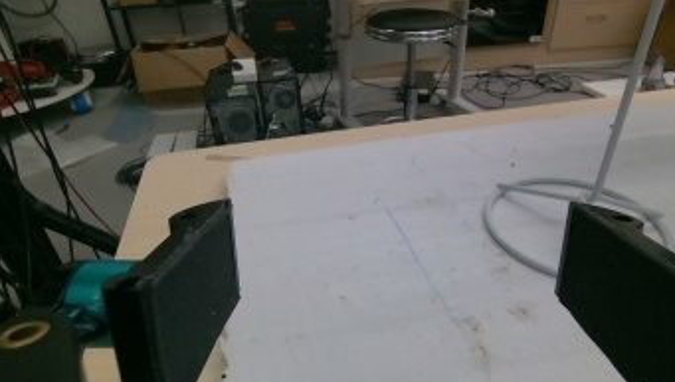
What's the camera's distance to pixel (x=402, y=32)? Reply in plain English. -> The distance from the camera to pixel (x=402, y=32) is 1352 mm.
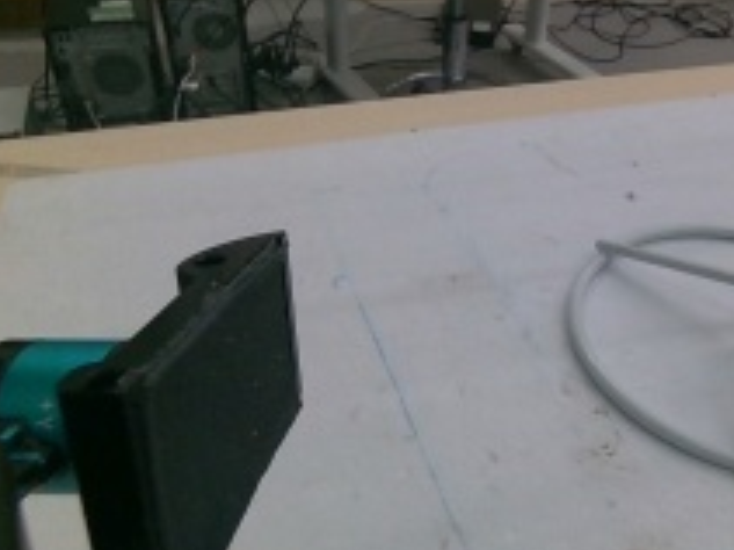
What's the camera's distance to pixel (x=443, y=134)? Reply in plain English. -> The distance from the camera to pixel (x=443, y=134) is 415 mm.
